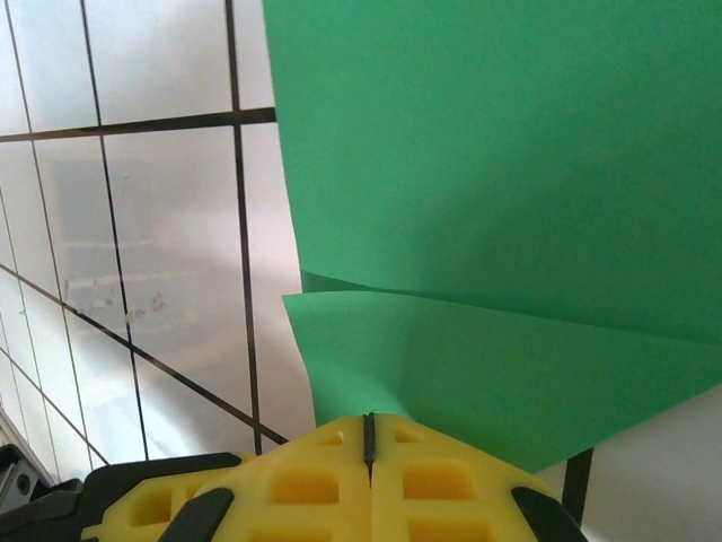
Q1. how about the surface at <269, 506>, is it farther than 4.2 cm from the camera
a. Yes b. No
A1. a.

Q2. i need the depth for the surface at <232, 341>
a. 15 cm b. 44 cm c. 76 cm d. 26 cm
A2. a.

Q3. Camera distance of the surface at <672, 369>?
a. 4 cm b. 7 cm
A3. b.

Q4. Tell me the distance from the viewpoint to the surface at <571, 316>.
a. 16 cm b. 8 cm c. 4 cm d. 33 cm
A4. b.

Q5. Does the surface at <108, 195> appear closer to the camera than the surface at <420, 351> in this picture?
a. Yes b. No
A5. b.

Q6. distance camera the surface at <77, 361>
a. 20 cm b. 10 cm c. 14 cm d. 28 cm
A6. d.

